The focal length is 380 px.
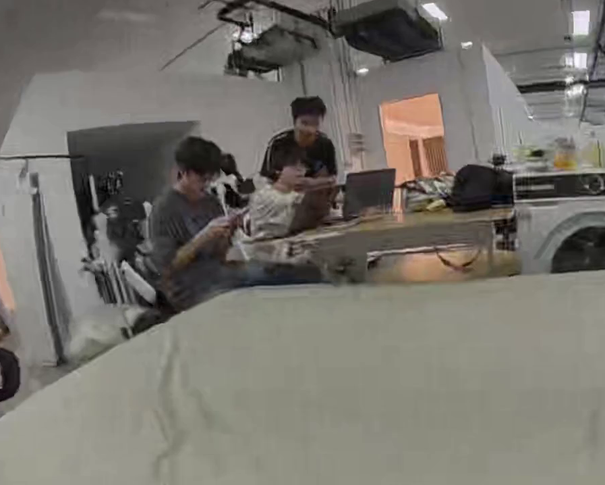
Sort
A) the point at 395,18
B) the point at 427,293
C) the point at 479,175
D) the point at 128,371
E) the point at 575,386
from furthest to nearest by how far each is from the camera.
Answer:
the point at 395,18 → the point at 479,175 → the point at 427,293 → the point at 128,371 → the point at 575,386

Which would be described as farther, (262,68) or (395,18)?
(262,68)

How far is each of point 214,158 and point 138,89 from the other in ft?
11.815

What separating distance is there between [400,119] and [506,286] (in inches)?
234.25

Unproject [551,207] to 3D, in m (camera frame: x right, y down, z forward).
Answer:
(0.835, -0.155, 1.128)

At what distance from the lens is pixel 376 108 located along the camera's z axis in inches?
253.46

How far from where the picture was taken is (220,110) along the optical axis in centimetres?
554.3

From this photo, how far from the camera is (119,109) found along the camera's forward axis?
14.542 ft

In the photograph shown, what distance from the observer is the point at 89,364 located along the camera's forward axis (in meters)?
1.011

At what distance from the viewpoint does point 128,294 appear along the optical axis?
3358mm

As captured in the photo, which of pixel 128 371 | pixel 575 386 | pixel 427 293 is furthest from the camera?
pixel 427 293

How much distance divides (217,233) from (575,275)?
150.8cm

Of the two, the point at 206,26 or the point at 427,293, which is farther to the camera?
the point at 206,26

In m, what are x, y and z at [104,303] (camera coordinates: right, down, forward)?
(-2.131, 0.522, 3.811)

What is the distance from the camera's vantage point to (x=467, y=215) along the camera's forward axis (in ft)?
3.901

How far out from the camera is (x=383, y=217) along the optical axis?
1500 millimetres

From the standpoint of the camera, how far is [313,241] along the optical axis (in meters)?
1.470

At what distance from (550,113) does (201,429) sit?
8217 millimetres

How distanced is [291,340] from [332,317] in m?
0.154

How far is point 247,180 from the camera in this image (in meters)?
4.178

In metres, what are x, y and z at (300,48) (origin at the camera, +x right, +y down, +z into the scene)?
(-0.216, -3.127, 5.881)

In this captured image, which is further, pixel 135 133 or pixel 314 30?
pixel 314 30

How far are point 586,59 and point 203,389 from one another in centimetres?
859.0
